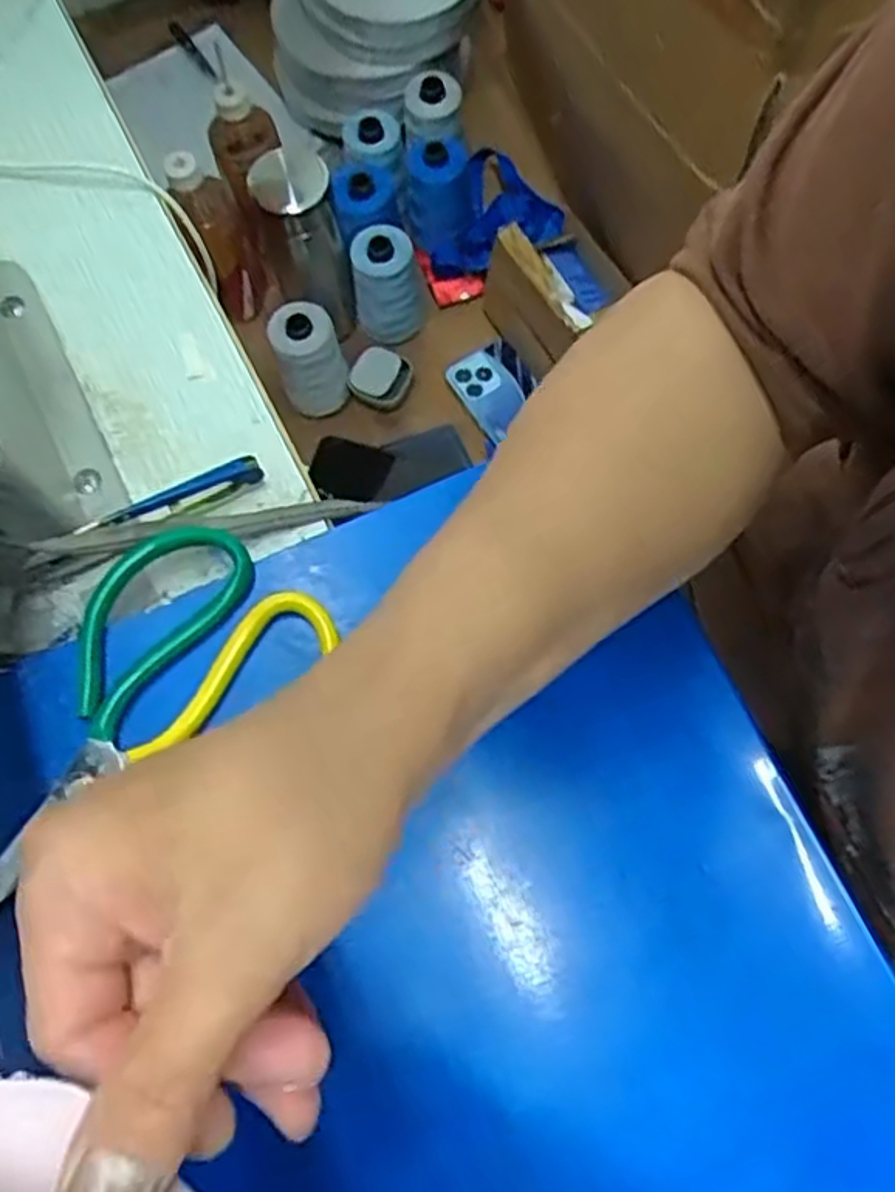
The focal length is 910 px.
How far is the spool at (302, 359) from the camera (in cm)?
85.4
